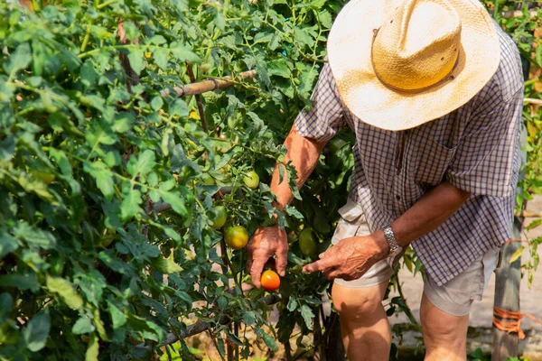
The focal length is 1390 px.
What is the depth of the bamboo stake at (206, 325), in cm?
321.0
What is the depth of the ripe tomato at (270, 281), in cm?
331.3
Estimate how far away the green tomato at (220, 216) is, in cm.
312.4
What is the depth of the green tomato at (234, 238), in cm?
319.9
